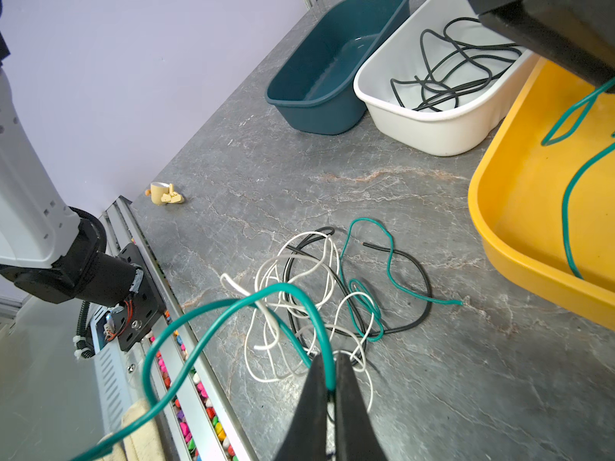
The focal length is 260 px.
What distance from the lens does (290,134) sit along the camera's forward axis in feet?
1.424

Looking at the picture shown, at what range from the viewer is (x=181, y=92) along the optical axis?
25.20 inches

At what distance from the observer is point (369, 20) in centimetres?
42.8

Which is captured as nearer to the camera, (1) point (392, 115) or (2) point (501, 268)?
(2) point (501, 268)

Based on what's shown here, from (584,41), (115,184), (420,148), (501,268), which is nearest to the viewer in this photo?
(584,41)

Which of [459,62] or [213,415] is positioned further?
[459,62]

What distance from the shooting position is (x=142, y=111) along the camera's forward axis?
612 millimetres

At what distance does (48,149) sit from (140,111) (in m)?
0.180

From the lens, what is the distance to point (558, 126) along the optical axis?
0.198m

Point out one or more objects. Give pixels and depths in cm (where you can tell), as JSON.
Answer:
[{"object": "black cable", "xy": [451, 67]}, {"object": "white bin", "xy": [434, 119], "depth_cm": 21.3}, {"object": "teal cable", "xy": [275, 289]}]

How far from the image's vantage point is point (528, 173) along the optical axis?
210mm

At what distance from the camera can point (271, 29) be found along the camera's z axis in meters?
0.706

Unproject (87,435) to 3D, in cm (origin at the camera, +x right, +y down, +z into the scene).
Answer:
(-25.5, 22.3, 33.4)

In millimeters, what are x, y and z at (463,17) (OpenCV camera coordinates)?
(213, -273, 325)

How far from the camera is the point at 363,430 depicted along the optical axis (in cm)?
6.1

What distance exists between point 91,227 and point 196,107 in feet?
1.440

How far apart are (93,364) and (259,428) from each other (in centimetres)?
30.1

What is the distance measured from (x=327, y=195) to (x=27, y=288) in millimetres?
353
